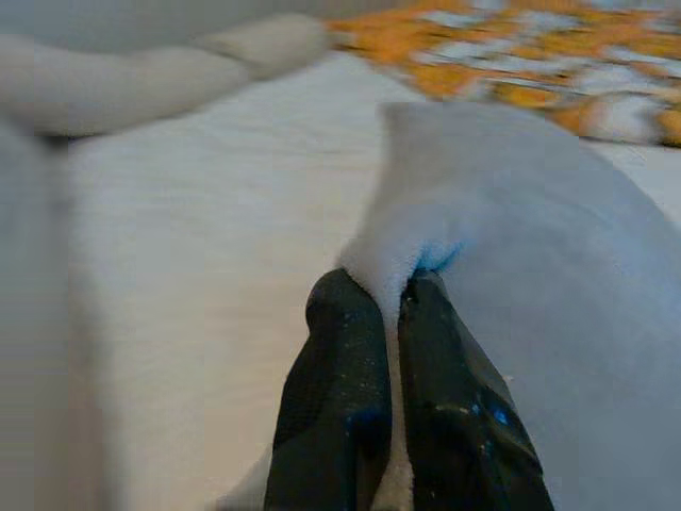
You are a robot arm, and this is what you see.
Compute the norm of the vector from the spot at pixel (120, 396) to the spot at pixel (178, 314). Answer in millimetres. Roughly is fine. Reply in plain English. About 111 millimetres.
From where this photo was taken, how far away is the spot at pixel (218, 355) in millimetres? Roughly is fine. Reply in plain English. Estimated at 427 millimetres.
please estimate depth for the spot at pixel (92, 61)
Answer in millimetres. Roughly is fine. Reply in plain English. The camera is 877 millimetres from the spot at pixel (92, 61).
